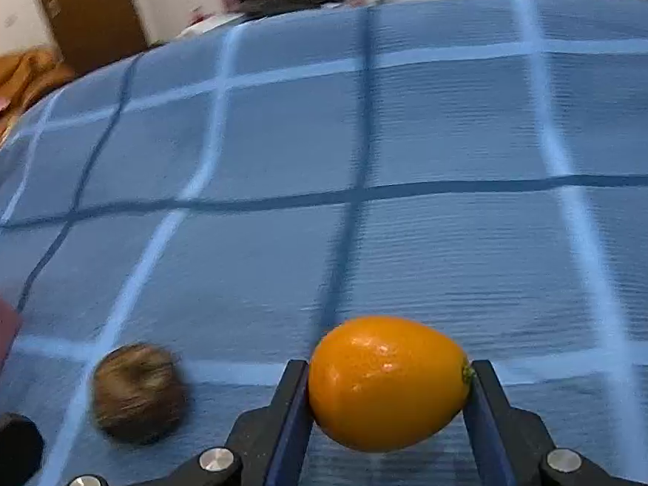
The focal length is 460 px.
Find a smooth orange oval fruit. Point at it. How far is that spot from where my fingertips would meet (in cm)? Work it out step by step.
Where the fingertips would meet: at (390, 381), depth ≈ 12.9 cm
Smooth orange oval fruit: at (386, 382), depth ≈ 9.8 cm
Ahead = object depth - fingertip depth = 9.8 - 12.9 = -3.1 cm
Right of the fingertips ≈ -0.1 cm
Down from the fingertips ≈ -0.9 cm
Total distance = √(ahead² + right² + down²) = √((-3.1)² + (-0.1)² + (-0.9)²) = 3.2 cm
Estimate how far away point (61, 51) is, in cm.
300.1
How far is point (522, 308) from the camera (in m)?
0.163
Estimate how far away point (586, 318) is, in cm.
15.2
